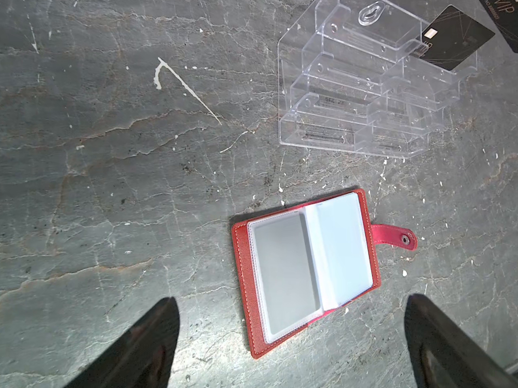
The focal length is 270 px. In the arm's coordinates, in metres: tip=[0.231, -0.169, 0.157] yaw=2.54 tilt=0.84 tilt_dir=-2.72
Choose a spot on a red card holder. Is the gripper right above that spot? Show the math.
Red card holder: at (379, 234)
Spot straight below the gripper: (199, 266)
Offset right in the image ~ 0.197 m
Offset up in the image ~ 0.020 m
Image right, in the arm's axes = (cos(yaw), sin(yaw)) = (cos(2.54), sin(2.54)) = (-0.824, 0.566)
Image up, in the arm's axes = (-sin(yaw), cos(yaw)) = (-0.566, -0.824)
Move = offset right * image right + offset up * image up = 0.197 * (-0.824, 0.566) + 0.020 * (-0.566, -0.824) = (-0.174, 0.095) m
Goal = tip + move = (0.231, -0.169) + (-0.174, 0.095) = (0.057, -0.074) m
Distance to move = sqrt((-0.174)**2 + 0.095**2) = 0.198 m
Lined up (within 0.02 m)? 0.198 >= 0.02, so no
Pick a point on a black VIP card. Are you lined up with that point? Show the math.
Black VIP card: at (516, 7)
Spot straight below the gripper: (199, 266)
Offset right in the image ~ 0.197 m
Offset up in the image ~ 0.189 m
Image right, in the arm's axes = (cos(yaw), sin(yaw)) = (cos(2.54), sin(2.54)) = (-0.824, 0.566)
Image up, in the arm's axes = (-sin(yaw), cos(yaw)) = (-0.566, -0.824)
Move = offset right * image right + offset up * image up = 0.197 * (-0.824, 0.566) + 0.189 * (-0.566, -0.824) = (-0.269, -0.044) m
Goal = tip + move = (0.231, -0.169) + (-0.269, -0.044) = (-0.038, -0.213) m
Distance to move = sqrt((-0.269)**2 + (-0.044)**2) = 0.273 m
Lined up (within 0.02 m)? 0.273 >= 0.02, so no
